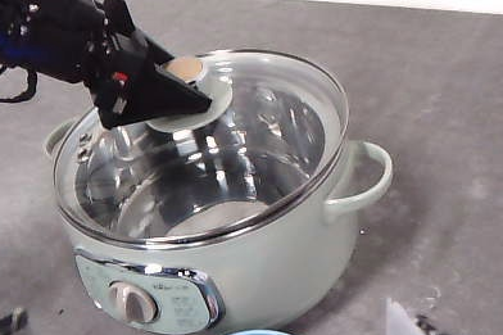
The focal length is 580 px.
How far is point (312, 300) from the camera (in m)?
0.452
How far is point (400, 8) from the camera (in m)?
0.826
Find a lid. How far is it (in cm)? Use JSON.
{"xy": [209, 176], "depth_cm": 56.6}
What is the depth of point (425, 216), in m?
0.537
